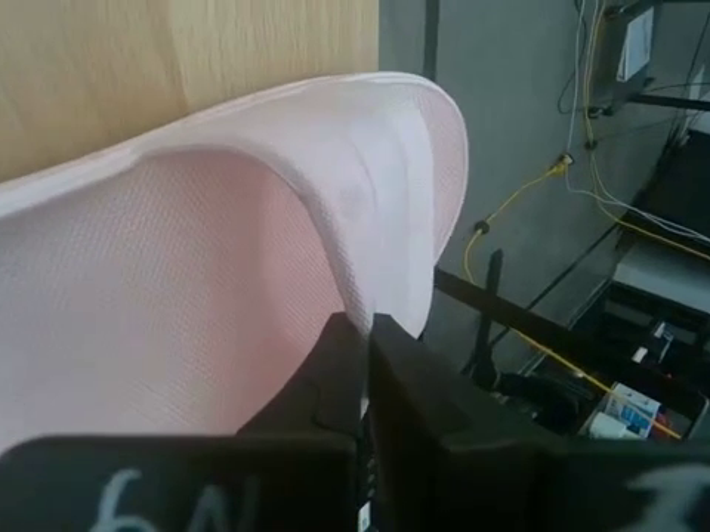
Q: Which is the far one, the surface at (613, 166) or the surface at (34, 251)?
A: the surface at (613, 166)
Q: Could you estimate how far the surface at (136, 396) is from the camera?
A: approximately 14.8 cm
Q: Estimate the camera's range to the surface at (435, 367).
A: approximately 7.8 cm
Q: Can you tell how far the surface at (531, 33) is from the camera?
A: approximately 215.1 cm
Q: The surface at (19, 30) further away than the surface at (667, 287)? Reply YES or NO.
A: NO
Q: I want to know how far the surface at (34, 251) is from the surface at (435, 367).
A: approximately 10.1 cm
Q: In the actual world, the surface at (613, 166) is how far from the surface at (136, 396)?
A: approximately 386.9 cm
